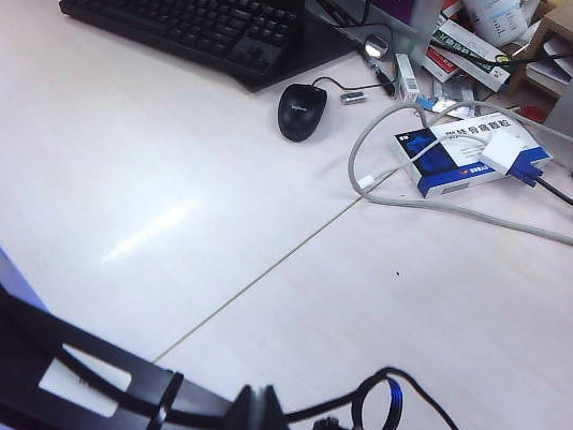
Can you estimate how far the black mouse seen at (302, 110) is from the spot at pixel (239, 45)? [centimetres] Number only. 15.2
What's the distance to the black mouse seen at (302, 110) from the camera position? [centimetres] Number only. 64.0
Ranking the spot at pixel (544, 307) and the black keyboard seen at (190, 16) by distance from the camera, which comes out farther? black keyboard seen at (190, 16)
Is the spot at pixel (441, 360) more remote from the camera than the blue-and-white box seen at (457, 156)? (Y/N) N
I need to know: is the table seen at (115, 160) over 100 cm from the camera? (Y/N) N
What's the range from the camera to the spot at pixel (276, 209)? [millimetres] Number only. 581
